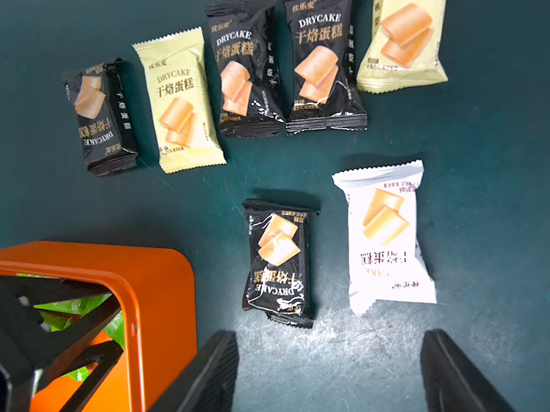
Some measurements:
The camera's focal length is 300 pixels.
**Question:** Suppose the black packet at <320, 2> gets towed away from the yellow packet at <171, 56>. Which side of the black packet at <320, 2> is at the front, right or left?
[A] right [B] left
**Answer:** [A]

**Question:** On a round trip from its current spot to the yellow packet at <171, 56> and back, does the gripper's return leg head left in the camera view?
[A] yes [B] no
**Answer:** [B]

